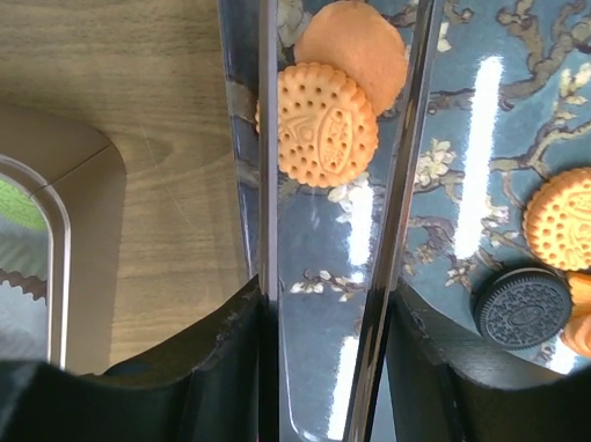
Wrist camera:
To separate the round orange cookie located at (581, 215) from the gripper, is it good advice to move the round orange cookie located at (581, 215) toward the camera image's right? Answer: Yes.
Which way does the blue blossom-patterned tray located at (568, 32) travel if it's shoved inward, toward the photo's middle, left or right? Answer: Left.
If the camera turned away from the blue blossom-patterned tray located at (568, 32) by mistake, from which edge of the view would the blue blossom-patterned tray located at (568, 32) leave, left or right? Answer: Right.
